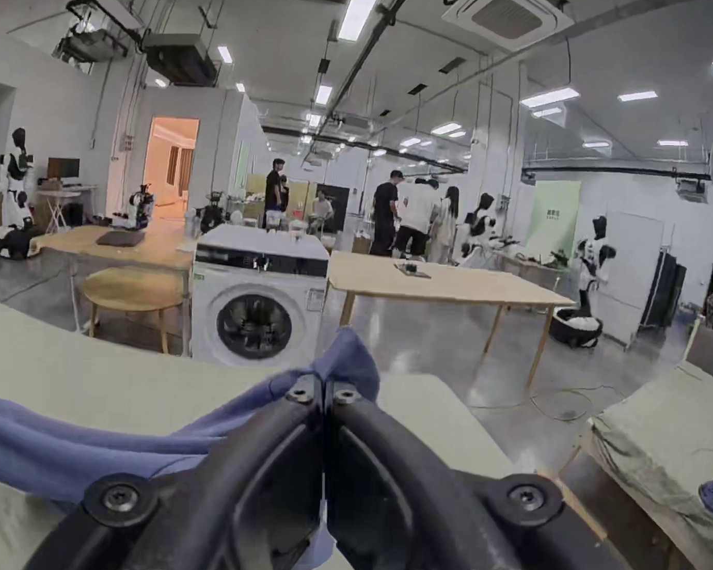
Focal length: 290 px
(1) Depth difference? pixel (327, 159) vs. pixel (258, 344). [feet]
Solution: Around 19.5 feet
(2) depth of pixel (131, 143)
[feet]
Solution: Around 14.1 feet
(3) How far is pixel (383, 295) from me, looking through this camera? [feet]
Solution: Around 4.3 feet
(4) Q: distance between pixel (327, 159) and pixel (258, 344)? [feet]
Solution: Around 22.8 feet
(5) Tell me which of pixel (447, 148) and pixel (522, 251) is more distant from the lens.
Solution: Pixel (447, 148)
